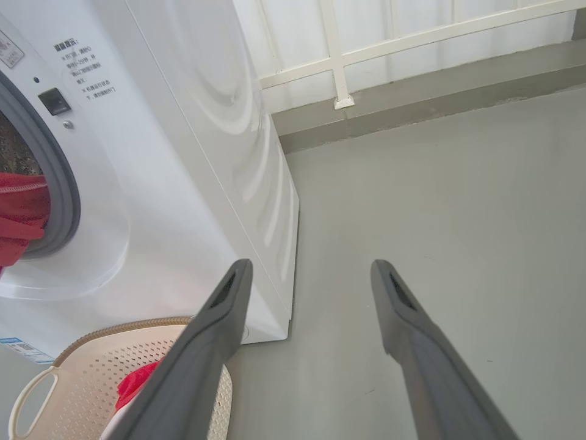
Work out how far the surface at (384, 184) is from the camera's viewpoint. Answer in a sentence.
That's 30.9 inches.
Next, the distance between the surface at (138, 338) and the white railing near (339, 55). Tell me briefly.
Estimated: 37.9 inches.
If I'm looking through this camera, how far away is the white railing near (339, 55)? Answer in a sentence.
I'd estimate 38.4 inches.
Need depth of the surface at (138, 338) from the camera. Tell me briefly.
Depth: 19.5 inches.
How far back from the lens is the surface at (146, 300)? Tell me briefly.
Somewhere near 17.8 inches.
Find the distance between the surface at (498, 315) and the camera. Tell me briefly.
17.7 inches from the camera.
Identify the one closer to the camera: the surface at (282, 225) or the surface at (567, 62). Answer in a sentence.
The surface at (282, 225) is nearer the lens.
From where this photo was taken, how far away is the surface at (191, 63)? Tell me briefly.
Somewhere near 13.4 inches.
